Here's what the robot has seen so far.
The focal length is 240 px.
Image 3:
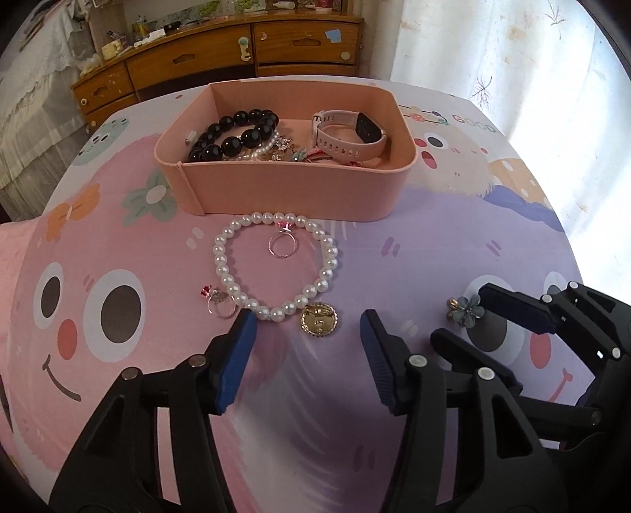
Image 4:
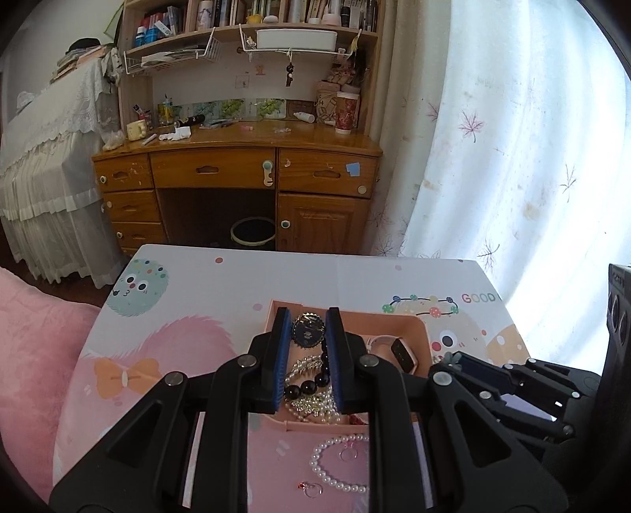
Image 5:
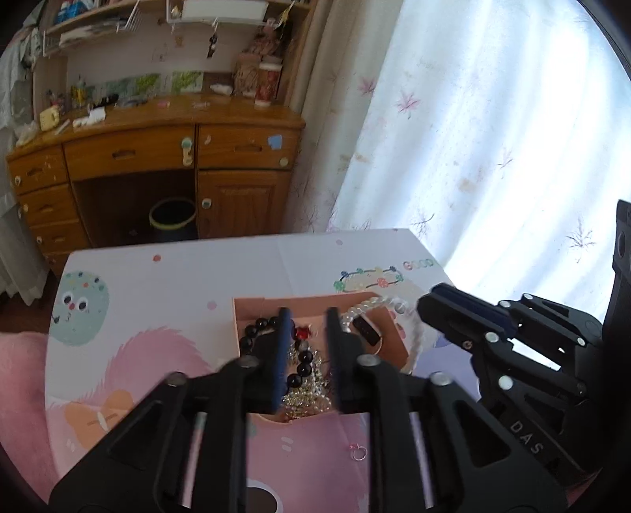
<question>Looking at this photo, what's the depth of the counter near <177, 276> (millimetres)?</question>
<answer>284</answer>
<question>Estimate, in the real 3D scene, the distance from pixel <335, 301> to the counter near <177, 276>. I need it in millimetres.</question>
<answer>205</answer>
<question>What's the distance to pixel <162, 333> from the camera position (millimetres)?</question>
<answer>225</answer>
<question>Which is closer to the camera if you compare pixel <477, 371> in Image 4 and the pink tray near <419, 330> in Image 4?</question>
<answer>pixel <477, 371> in Image 4</answer>
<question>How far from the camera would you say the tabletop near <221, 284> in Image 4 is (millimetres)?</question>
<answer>328</answer>
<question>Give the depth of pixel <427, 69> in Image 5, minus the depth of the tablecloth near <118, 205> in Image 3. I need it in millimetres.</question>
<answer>183</answer>
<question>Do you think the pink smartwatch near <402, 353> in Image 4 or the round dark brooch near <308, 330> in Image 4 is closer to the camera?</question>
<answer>round dark brooch</answer>
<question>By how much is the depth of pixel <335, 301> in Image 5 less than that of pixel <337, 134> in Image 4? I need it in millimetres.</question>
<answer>600</answer>
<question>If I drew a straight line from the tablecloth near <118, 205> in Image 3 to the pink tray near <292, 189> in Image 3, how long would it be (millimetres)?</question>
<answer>167</answer>
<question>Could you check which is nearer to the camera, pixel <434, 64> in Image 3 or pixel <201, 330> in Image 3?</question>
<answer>pixel <201, 330> in Image 3</answer>
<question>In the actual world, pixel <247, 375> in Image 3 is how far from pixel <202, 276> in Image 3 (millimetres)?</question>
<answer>64</answer>
